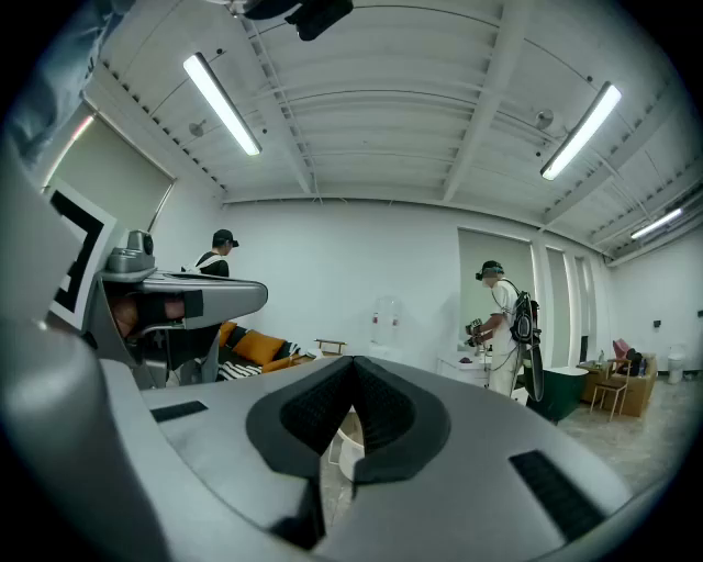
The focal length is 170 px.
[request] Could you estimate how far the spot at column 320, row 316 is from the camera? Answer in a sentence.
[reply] The spot at column 320, row 316 lies at roughly 6.5 feet from the camera.
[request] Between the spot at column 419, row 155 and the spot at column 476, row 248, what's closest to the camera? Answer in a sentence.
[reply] Of the spot at column 419, row 155 and the spot at column 476, row 248, the one in front from the camera's view is the spot at column 419, row 155.
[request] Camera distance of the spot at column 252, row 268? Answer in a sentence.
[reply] The spot at column 252, row 268 sits 7.5 feet from the camera.
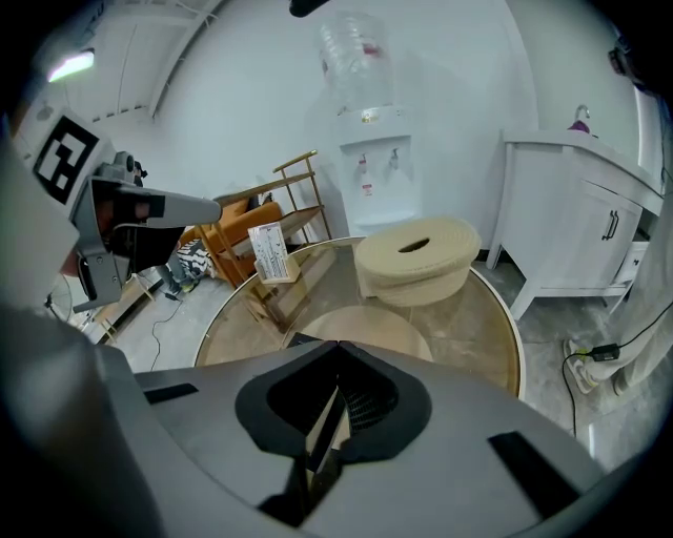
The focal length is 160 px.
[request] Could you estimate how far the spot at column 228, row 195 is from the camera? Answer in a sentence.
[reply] The spot at column 228, row 195 lies at roughly 1.6 feet from the camera.
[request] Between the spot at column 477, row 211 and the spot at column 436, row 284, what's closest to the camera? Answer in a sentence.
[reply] Of the spot at column 477, row 211 and the spot at column 436, row 284, the one in front from the camera's view is the spot at column 436, row 284.
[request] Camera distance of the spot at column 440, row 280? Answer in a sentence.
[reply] The spot at column 440, row 280 sits 0.7 feet from the camera.
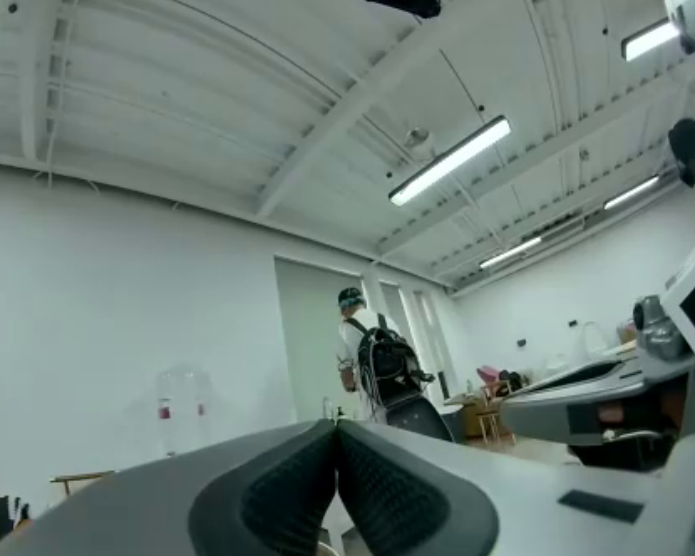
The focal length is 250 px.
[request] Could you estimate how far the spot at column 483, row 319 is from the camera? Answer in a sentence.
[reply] The spot at column 483, row 319 lies at roughly 16.1 feet from the camera.
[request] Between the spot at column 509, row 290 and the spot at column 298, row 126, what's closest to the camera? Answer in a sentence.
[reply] Of the spot at column 509, row 290 and the spot at column 298, row 126, the one in front from the camera's view is the spot at column 298, row 126.
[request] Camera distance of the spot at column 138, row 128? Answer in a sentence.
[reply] The spot at column 138, row 128 sits 4.3 feet from the camera.
